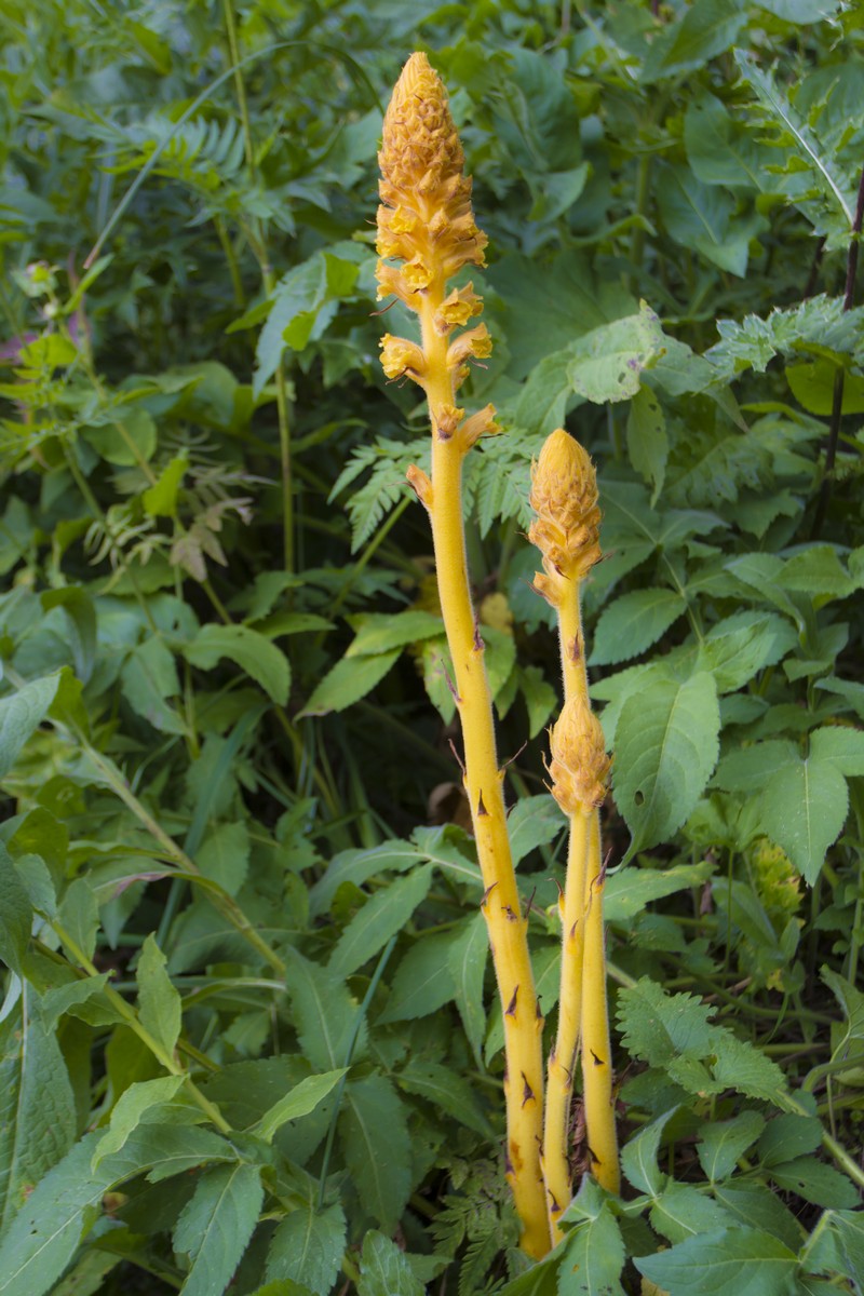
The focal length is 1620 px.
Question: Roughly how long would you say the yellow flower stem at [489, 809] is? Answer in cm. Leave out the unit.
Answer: 30.4

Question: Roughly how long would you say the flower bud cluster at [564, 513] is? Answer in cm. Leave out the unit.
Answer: 5.1

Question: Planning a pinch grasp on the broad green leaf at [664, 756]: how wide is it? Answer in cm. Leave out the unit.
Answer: 3.5

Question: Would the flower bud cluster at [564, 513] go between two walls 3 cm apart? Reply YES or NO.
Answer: YES

